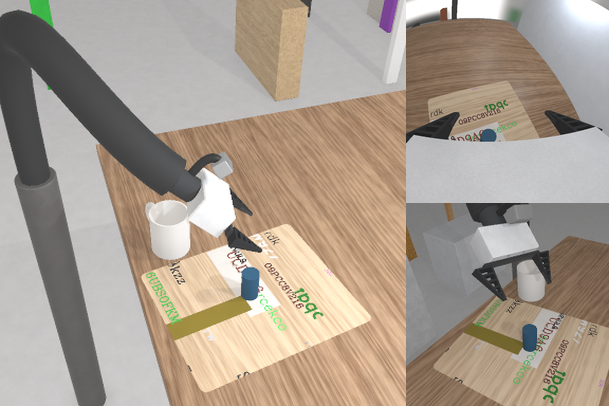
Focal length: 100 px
Operator: please estimate depth for the cylinder at (488, 136)
Measure in cm.
Robot: 19.2 cm
Operator: Is the surface at (454, 92) farther from the camera than the surface at (446, 35), or is it the other way around?
Robot: the surface at (446, 35)
Operator: What's the z-distance of the surface at (498, 58) from the camera (cm)?
Robot: 41.1 cm
Operator: Is the surface at (574, 63) out past 100 cm from the camera?
Robot: no
Operator: Which is closest to the camera between the surface at (592, 68) and the surface at (421, 58)?
Robot: the surface at (421, 58)
Operator: What's the depth to the surface at (601, 109) (cm)?
Robot: 35.5 cm
Operator: I want to know how far the surface at (446, 35) is from the surface at (601, 109). Measure in cm.
Robot: 89.8 cm
